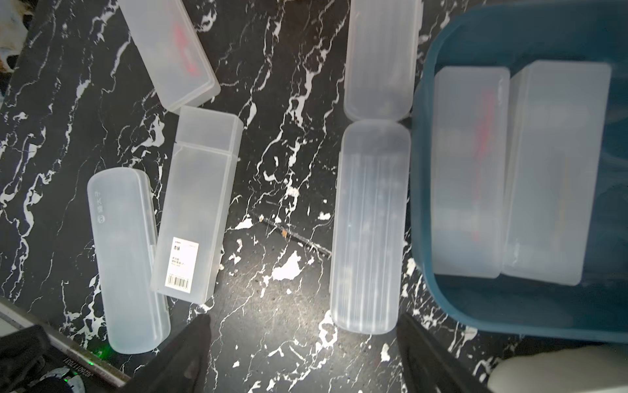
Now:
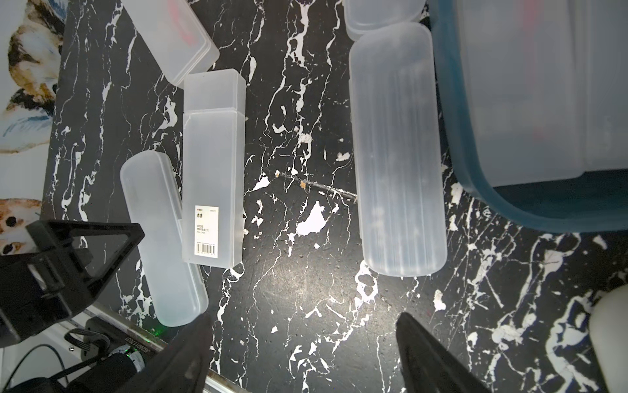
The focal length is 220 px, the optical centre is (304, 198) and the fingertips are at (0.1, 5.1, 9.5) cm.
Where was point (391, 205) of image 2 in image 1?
[359, 267]
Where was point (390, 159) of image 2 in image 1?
[364, 228]
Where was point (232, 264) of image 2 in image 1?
[203, 300]
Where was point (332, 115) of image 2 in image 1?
[320, 177]
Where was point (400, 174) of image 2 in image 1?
[370, 242]
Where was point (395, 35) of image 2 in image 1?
[383, 127]
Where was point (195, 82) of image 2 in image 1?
[192, 115]
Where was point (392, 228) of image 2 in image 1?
[357, 286]
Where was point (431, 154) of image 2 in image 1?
[397, 231]
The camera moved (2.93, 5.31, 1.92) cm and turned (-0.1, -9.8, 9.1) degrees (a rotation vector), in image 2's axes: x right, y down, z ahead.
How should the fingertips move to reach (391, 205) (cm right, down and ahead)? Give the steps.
In image 1: (359, 267)
Lens distortion: small, but non-square pixels can throw off triangulation
Estimated depth: about 21.5 cm
Right of the camera = (x - centre x) * depth / focal length = (391 - 304) * 21.5 / 220 = 8.5 cm
Down from the camera = (y - centre y) * depth / focal length = (205 - 198) * 21.5 / 220 = 0.7 cm
Offset = (right, down, depth) - fingertips = (8.5, 0.7, 21.5) - (0.1, 5.1, 9.5) = (8.4, -4.4, 12.0) cm
Would closing now pinch that exact spot? no
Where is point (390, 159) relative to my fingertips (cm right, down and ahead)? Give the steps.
In image 1: (364, 228)
Lens distortion: small, but non-square pixels can throw off triangulation
Estimated depth: about 21.3 cm
Right of the camera: about 8.3 cm
Down from the camera: about -3.5 cm
Offset = (right, down, depth) - fingertips = (8.3, -3.5, 21.3) - (0.1, 5.1, 9.5) = (8.2, -8.6, 11.8) cm
Would closing now pinch that exact spot? no
